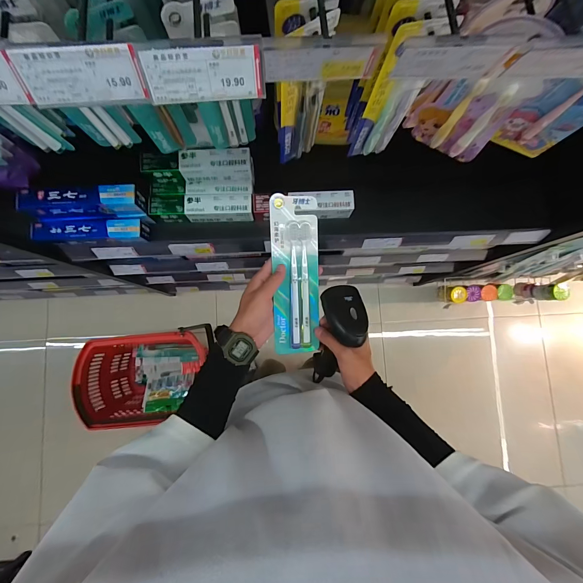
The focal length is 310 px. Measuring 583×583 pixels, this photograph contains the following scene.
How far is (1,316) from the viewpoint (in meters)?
1.353

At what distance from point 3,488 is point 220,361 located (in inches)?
64.42

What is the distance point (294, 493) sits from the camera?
0.237 metres

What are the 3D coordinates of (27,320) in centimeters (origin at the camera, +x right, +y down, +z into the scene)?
(-119.2, 13.2, 138.2)

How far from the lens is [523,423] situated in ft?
5.122

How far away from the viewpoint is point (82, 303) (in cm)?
155.1

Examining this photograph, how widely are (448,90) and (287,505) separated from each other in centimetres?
49.9

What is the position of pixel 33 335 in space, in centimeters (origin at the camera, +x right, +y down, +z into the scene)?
(-118.1, 20.2, 140.2)

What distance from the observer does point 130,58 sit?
9.88 inches

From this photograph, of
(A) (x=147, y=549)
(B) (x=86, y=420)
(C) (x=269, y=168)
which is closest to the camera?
(A) (x=147, y=549)

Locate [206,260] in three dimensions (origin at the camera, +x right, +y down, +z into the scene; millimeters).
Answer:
(-247, -91, 890)

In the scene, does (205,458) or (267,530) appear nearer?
(267,530)

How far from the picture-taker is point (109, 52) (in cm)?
24.5

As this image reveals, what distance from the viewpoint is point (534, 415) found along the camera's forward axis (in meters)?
1.510

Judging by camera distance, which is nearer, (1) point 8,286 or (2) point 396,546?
(2) point 396,546

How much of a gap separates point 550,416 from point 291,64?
6.107 feet

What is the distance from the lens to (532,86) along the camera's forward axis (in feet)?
1.125

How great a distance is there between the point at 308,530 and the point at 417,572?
6.8 cm

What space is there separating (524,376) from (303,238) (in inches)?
66.62

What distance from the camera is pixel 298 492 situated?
0.237 meters

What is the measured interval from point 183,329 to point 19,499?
1100 millimetres

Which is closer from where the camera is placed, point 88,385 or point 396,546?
point 396,546

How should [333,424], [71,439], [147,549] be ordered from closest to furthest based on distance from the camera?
[147,549] → [333,424] → [71,439]
